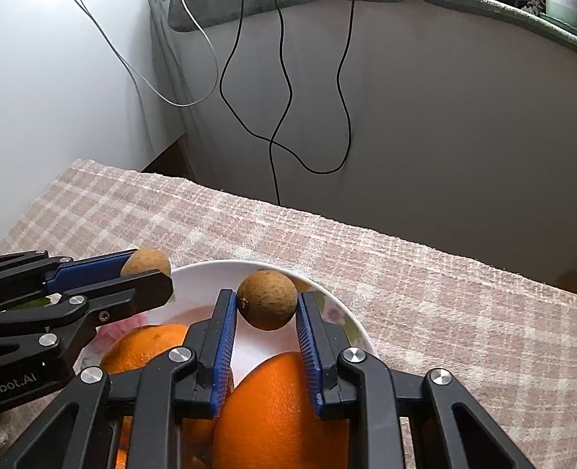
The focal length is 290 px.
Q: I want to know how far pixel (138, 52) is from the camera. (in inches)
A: 16.6 inches.
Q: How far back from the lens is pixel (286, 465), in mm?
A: 73 millimetres.
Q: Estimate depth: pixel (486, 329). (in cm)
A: 16.5 centimetres.
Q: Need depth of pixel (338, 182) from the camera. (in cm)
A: 55.8 centimetres.
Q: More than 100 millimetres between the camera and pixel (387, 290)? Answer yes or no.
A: Yes.
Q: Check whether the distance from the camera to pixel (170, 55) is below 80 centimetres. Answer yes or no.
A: Yes.
